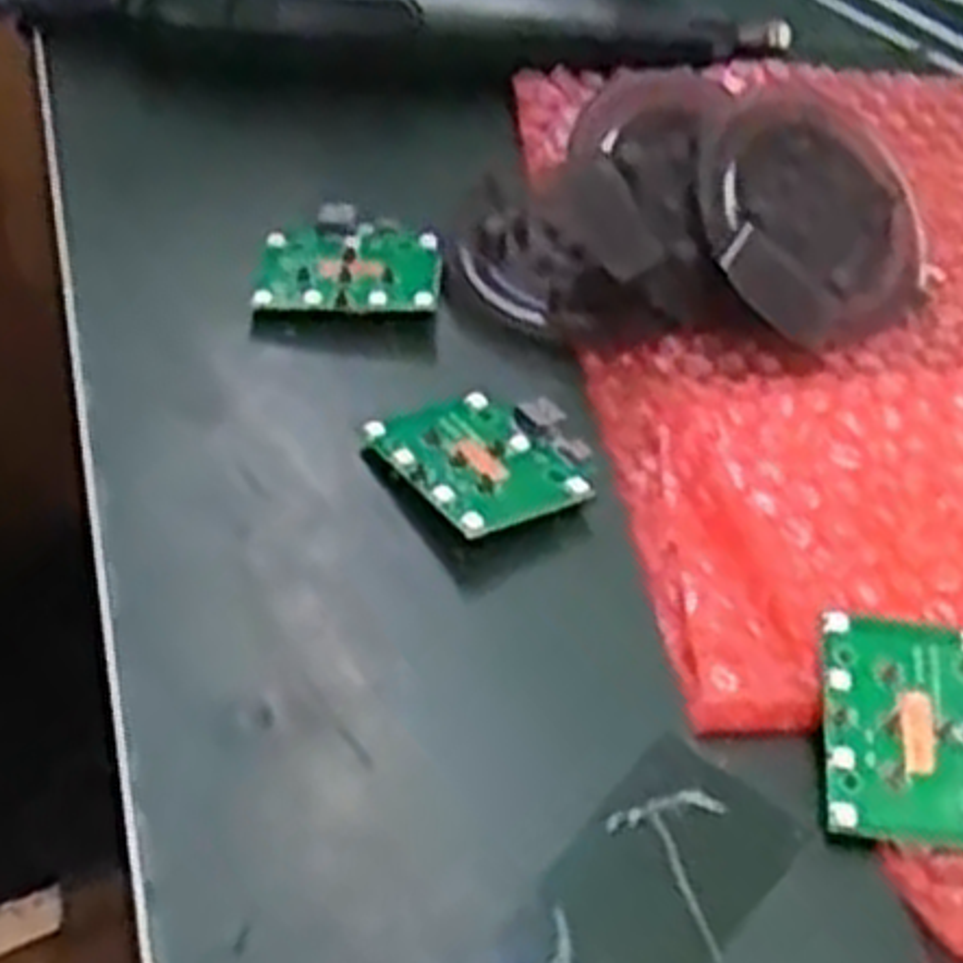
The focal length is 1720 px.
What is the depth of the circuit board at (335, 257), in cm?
56.4
